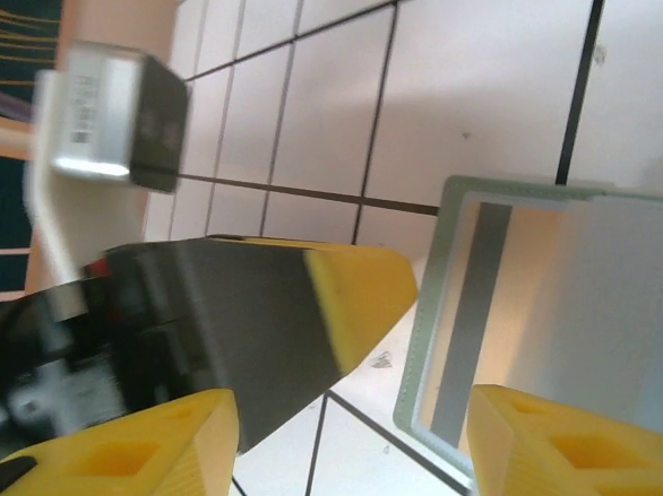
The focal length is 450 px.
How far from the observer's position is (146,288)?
4.97 inches

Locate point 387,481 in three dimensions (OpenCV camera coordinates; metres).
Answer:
(0.024, 0.102, 0.194)

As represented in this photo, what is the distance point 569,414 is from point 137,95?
14.0cm

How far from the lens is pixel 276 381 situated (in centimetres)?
11.9

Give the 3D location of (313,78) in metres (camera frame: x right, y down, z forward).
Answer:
(-0.011, -0.103, 0.271)

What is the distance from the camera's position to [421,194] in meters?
0.193

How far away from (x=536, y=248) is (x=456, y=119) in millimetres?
65

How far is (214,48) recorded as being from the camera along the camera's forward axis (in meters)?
0.417

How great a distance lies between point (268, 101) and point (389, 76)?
126mm

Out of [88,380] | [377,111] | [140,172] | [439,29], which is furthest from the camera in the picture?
[377,111]

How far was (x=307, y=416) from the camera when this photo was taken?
0.805 feet

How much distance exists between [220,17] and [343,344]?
39.3 centimetres

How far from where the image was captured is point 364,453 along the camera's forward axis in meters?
0.206

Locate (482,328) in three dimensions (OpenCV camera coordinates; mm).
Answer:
(54, 29, 159)

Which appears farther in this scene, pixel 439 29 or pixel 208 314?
pixel 439 29

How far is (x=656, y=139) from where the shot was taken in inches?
4.83

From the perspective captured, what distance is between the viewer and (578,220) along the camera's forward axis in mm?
137

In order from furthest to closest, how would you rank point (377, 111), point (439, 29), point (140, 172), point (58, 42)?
point (58, 42) → point (377, 111) → point (439, 29) → point (140, 172)

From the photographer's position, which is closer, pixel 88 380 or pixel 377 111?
pixel 88 380

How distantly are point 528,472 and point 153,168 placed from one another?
0.467ft

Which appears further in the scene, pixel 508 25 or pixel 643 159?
pixel 508 25

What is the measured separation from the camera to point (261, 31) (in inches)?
13.26

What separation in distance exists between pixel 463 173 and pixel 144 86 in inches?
4.67
